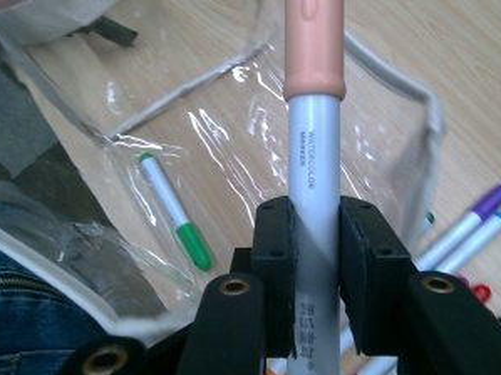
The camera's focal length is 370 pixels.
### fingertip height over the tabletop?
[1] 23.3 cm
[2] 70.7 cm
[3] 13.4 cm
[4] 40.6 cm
1

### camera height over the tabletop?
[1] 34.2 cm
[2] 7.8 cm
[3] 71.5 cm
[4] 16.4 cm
1

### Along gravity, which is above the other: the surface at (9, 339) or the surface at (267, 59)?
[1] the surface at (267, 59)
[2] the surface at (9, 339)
2

